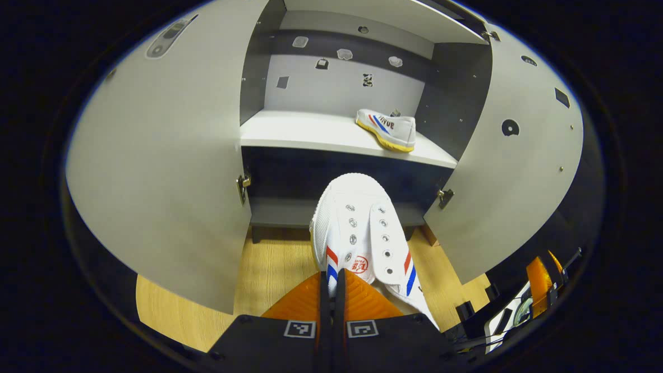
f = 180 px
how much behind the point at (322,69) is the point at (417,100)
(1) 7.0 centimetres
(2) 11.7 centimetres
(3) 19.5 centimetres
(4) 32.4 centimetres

1

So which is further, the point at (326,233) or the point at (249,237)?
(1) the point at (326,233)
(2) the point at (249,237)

2

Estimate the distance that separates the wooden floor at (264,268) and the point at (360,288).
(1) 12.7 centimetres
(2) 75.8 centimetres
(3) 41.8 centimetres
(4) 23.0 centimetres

4

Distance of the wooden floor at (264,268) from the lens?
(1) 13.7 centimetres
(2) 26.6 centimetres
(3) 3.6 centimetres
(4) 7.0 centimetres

2

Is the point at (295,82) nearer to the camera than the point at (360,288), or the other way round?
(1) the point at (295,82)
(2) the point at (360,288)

2

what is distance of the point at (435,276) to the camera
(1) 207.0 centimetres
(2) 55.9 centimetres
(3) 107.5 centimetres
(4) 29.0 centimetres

4

